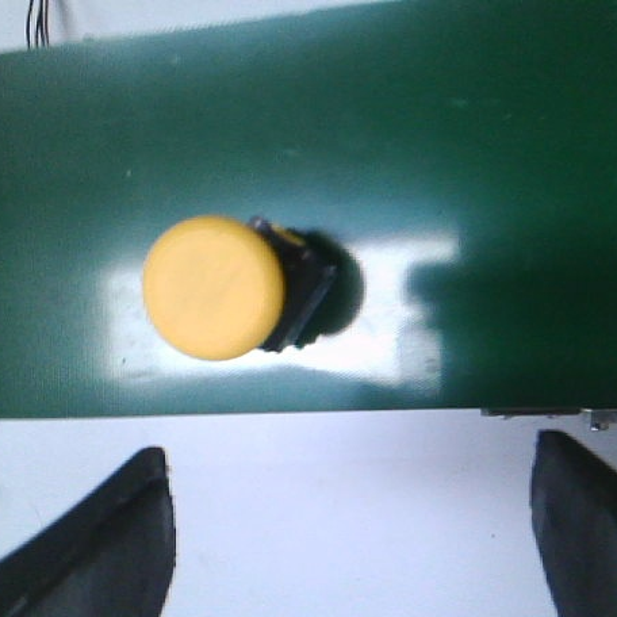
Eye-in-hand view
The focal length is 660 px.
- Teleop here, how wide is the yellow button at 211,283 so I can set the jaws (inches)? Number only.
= 1.5
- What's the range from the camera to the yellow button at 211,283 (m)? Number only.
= 0.176
